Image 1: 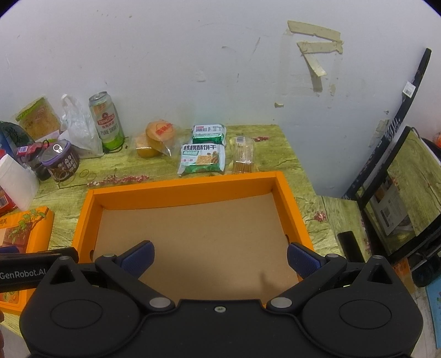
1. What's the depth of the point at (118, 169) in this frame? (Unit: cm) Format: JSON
{"value_cm": 47.8}
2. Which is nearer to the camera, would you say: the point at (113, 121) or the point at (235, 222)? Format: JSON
{"value": "point at (235, 222)"}
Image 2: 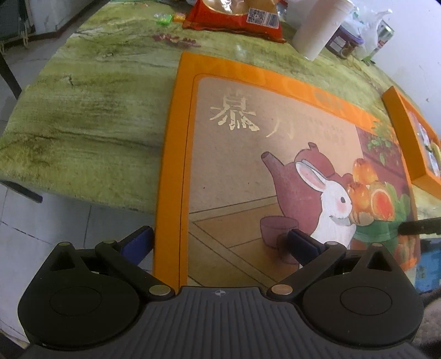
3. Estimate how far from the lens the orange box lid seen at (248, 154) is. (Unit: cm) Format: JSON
{"value_cm": 16.7}
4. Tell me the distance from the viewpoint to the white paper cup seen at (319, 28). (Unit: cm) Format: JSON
{"value_cm": 25.7}
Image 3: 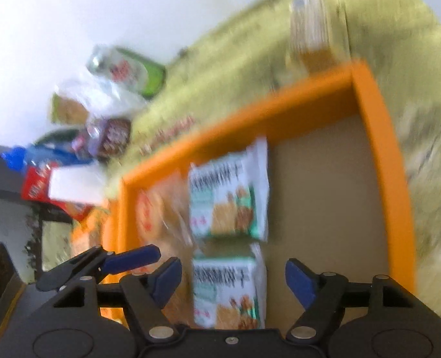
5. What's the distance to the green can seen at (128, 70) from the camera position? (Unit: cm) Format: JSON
{"value_cm": 42.2}
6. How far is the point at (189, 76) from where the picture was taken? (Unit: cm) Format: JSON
{"value_cm": 40.9}
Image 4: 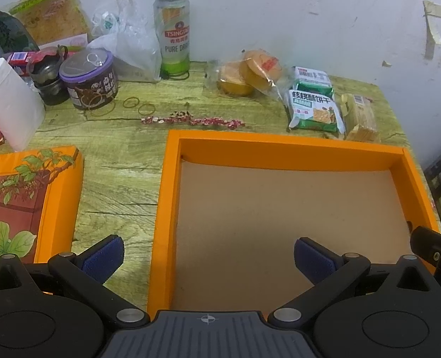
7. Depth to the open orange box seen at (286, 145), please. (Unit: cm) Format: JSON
{"value_cm": 35.8}
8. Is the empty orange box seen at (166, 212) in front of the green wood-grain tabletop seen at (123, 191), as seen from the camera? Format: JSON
{"value": true}
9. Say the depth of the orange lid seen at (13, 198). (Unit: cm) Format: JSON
{"value_cm": 29.3}
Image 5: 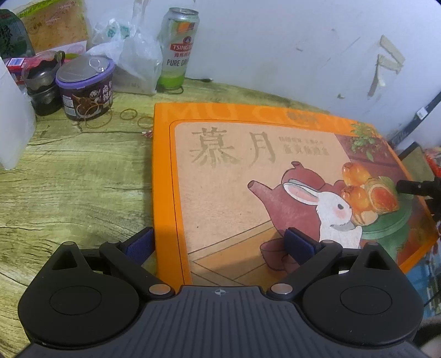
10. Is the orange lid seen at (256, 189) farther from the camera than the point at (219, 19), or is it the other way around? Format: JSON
{"value": "point at (219, 19)"}
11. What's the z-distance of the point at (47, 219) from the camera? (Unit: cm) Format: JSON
{"value_cm": 18.6}
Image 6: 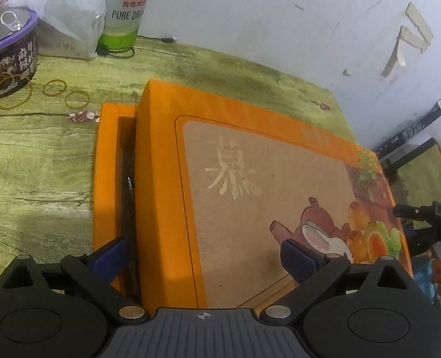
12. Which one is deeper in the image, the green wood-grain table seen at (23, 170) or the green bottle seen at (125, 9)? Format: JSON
{"value": "green bottle"}
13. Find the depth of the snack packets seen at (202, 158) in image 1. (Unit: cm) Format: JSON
{"value_cm": 45.7}
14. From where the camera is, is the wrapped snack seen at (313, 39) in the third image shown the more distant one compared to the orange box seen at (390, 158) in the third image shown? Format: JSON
{"value": true}
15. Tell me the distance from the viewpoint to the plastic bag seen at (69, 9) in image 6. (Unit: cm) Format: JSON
{"value_cm": 18.4}
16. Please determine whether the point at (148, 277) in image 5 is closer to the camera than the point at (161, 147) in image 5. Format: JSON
{"value": true}
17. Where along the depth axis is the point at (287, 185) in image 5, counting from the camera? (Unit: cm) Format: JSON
{"value_cm": 17.9}
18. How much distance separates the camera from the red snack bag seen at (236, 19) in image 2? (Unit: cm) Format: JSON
{"value_cm": 26.2}
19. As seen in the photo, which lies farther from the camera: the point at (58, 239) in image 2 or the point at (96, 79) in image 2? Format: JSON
{"value": "point at (58, 239) in image 2"}
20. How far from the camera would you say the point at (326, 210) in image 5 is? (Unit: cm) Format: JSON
{"value_cm": 17.2}
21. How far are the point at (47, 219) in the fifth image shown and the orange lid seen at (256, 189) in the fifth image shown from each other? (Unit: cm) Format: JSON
{"value_cm": 24.5}
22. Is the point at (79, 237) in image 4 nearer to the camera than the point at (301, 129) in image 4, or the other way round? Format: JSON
{"value": "point at (79, 237) in image 4"}
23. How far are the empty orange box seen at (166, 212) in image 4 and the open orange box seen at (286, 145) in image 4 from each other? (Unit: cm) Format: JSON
{"value_cm": 18.6}
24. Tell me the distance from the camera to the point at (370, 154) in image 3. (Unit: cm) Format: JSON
{"value_cm": 17.6}
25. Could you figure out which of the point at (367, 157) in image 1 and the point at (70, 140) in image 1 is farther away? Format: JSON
{"value": "point at (367, 157) in image 1"}
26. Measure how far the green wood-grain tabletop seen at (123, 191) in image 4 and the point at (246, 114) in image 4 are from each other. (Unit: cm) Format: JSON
{"value_cm": 24.1}
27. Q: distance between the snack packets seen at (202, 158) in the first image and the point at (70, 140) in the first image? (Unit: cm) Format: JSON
{"value_cm": 37.2}
